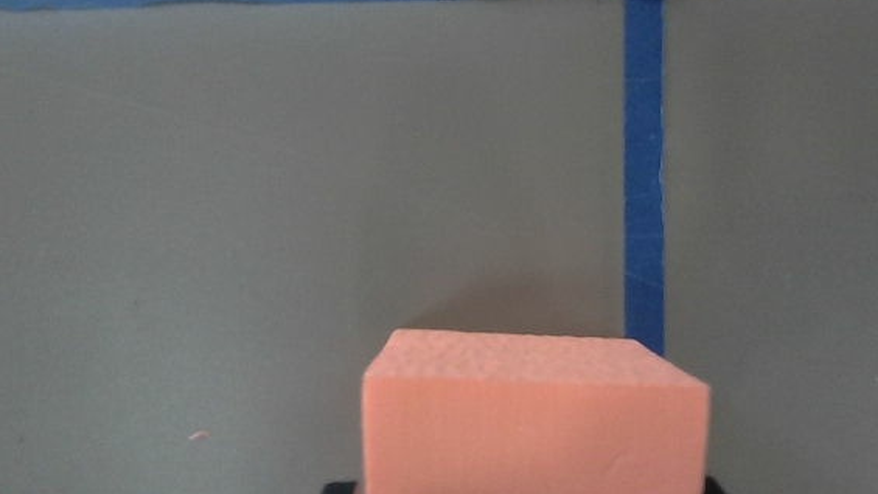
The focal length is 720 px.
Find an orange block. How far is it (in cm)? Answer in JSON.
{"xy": [533, 474], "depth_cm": 11.9}
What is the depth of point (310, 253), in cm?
17.9
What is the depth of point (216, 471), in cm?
18.0
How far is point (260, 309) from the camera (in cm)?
17.9
